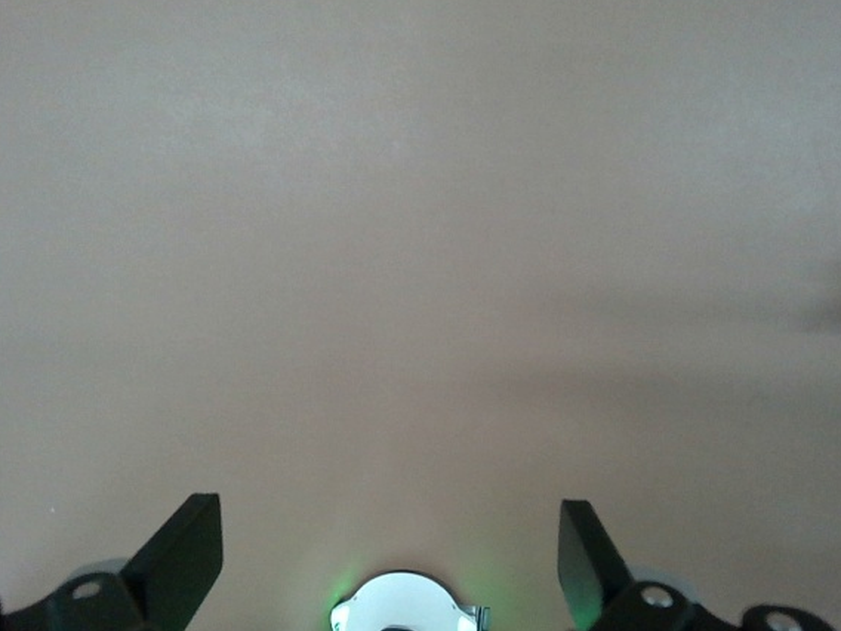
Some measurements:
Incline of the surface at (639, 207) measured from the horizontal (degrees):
0
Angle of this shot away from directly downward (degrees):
13
